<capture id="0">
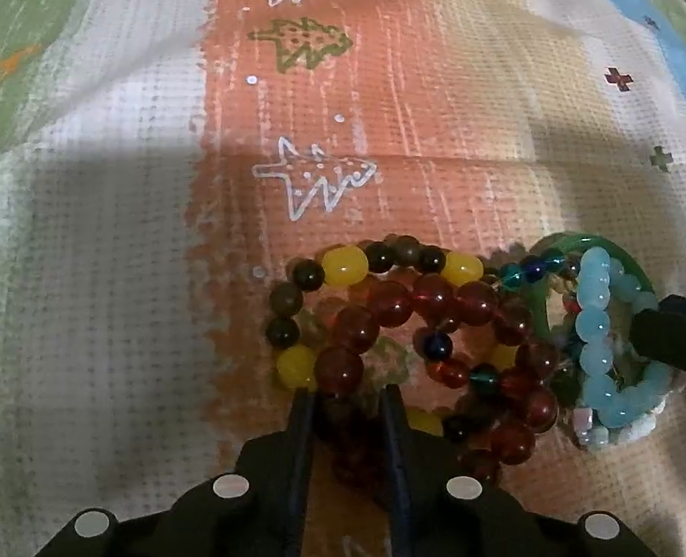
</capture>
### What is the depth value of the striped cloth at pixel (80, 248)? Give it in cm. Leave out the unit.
12.9

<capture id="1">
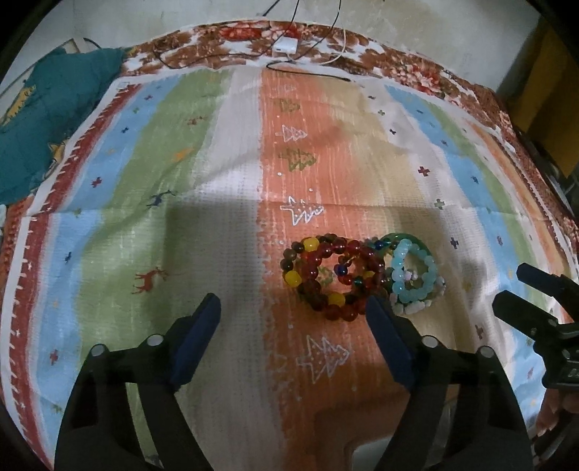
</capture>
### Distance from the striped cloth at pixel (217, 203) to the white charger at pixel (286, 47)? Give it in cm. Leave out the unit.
58.4

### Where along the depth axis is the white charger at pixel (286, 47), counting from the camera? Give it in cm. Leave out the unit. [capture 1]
46.7

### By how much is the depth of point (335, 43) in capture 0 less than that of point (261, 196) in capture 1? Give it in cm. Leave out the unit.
3.9

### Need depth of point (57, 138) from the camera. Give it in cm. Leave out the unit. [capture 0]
13.5

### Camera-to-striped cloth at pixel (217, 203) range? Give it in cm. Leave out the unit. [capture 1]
20.5

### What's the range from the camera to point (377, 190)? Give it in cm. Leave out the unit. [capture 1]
24.6

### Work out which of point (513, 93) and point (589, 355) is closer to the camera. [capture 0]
point (589, 355)

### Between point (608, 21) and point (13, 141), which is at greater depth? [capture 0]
point (608, 21)

